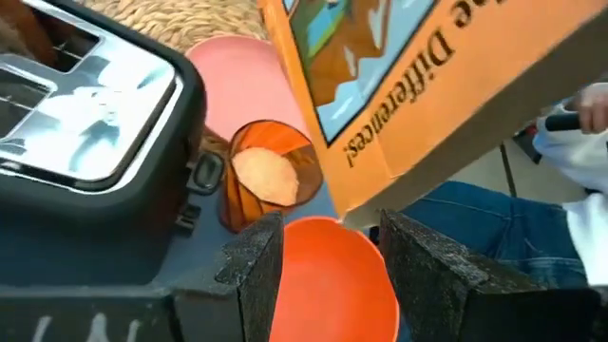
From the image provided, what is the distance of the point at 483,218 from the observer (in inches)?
24.21

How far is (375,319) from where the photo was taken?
0.306 meters

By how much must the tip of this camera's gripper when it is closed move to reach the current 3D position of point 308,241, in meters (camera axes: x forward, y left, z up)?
(0.219, 0.008, -0.053)

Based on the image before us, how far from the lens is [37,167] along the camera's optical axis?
132 mm

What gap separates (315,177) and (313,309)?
13.6 centimetres

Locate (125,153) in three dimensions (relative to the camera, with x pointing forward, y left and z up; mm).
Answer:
(153, 91, 10)

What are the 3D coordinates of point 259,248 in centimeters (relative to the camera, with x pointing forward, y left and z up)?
(7.6, 1.2, -1.8)

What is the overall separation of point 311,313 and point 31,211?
248 millimetres

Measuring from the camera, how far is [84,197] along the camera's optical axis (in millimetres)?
138

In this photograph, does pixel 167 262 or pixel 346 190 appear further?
pixel 167 262

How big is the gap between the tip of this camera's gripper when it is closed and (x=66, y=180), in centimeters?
12.2

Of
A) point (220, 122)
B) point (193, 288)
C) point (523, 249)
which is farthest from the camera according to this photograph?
point (523, 249)

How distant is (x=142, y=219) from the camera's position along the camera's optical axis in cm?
16.0

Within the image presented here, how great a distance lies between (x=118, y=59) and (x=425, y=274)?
19.4 centimetres

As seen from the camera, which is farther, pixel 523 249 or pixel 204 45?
pixel 523 249

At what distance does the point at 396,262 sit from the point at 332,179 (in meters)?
0.093

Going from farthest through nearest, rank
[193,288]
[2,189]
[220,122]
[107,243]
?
[220,122] > [107,243] > [2,189] > [193,288]

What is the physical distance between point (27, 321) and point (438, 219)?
641mm

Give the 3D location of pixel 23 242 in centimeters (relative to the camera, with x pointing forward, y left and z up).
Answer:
(15.3, 14.2, -3.4)

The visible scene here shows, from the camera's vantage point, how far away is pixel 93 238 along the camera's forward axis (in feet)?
0.488

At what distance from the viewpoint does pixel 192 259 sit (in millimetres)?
305

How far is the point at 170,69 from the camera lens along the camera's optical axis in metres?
0.191

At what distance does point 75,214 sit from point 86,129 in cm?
4.2

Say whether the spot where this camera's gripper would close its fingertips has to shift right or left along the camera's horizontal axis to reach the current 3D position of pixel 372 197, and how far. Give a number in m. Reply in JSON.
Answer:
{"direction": "right", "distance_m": 0.023}

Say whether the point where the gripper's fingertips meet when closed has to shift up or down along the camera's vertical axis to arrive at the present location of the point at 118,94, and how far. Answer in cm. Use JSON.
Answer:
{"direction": "up", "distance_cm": 6.2}

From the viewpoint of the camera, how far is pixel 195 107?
0.199 metres

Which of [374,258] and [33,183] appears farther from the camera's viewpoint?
[374,258]
